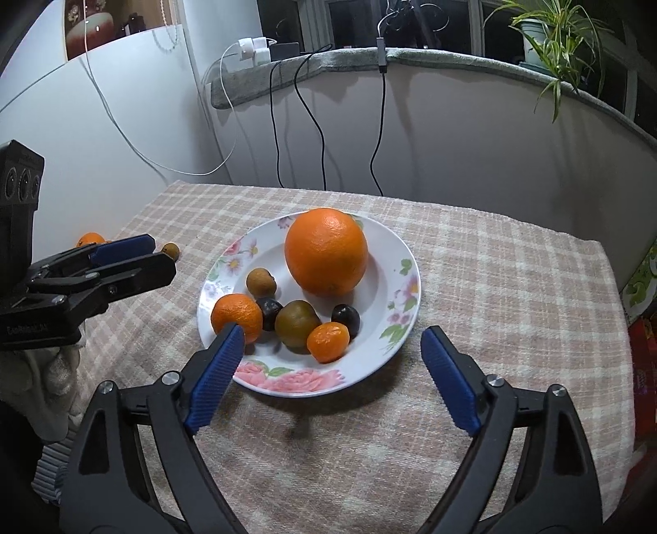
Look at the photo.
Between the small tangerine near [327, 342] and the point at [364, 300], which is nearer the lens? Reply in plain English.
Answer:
In the comparison between the point at [364, 300] and the small tangerine near [327, 342], the closer to the camera is the small tangerine near [327, 342].
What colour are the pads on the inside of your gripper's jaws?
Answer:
Dark blue.
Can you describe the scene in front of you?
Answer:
A plate of assorted fruit sits on a table covered with a checked cloth, with my gripper's jaws reaching in from the bottom. Another gripper is visible on the left. Behind the table are a pale wall with hanging cables and a leafy plant by the window.
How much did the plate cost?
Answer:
I can't tell what the plate cost from a photo.
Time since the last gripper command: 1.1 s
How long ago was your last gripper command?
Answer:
1.1 s ago.
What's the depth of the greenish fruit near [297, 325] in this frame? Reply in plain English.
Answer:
From the lens, the greenish fruit near [297, 325] is about 16.7 cm away.
